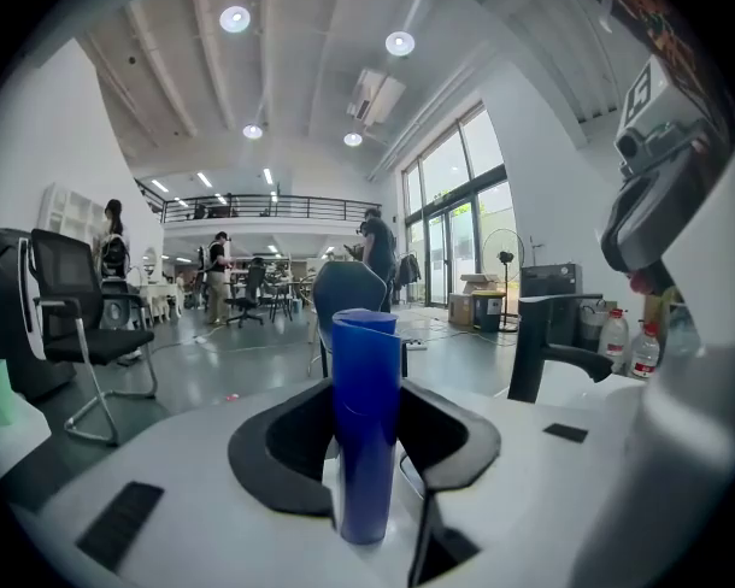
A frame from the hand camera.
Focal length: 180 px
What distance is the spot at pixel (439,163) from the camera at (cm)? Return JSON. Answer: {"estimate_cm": 373}
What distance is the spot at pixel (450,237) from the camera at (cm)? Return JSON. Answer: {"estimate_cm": 384}
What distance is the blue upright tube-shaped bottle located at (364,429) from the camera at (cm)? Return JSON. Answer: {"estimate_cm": 7}
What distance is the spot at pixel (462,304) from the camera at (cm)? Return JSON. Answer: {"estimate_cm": 271}
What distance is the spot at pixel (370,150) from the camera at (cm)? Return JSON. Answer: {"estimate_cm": 518}
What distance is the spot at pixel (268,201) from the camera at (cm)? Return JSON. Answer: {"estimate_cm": 482}
